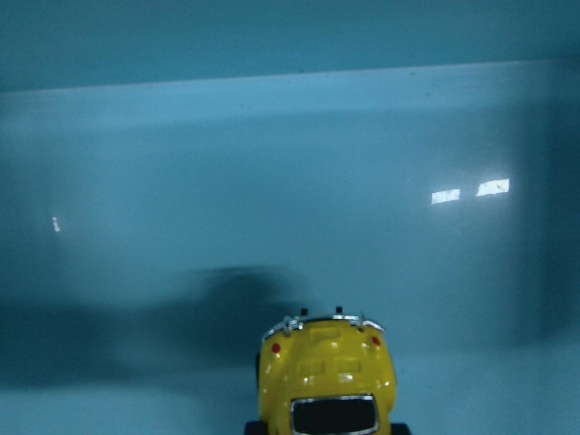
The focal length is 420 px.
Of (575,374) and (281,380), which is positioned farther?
(575,374)

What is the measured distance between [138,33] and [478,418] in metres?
0.226

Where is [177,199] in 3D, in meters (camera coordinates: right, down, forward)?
(-0.048, -0.007, 0.178)

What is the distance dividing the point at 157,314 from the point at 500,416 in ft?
0.569

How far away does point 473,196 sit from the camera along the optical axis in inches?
7.25

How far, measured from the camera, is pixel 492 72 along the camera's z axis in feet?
0.574

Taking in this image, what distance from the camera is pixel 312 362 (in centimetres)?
11.7

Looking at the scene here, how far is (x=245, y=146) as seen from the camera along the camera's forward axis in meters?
0.175

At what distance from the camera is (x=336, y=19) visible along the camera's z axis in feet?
0.464

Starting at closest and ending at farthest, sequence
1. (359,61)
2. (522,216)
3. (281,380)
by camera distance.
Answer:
1. (281,380)
2. (359,61)
3. (522,216)

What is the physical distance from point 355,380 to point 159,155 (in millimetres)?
117

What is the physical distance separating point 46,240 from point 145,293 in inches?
1.85

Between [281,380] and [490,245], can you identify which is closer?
[281,380]

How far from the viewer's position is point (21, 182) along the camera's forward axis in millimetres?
174

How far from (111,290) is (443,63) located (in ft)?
0.564

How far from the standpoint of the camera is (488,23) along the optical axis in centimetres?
14.9

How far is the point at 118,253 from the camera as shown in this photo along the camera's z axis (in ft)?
0.594

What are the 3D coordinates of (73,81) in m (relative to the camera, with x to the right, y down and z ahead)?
(-0.085, -0.053, 0.164)

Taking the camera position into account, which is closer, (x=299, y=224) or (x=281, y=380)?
(x=281, y=380)

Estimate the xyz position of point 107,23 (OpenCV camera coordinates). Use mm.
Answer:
(-59, -63, 135)

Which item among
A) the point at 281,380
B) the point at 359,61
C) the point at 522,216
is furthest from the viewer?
the point at 522,216

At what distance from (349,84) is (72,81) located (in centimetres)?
11.1

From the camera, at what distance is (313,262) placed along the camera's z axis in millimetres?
186
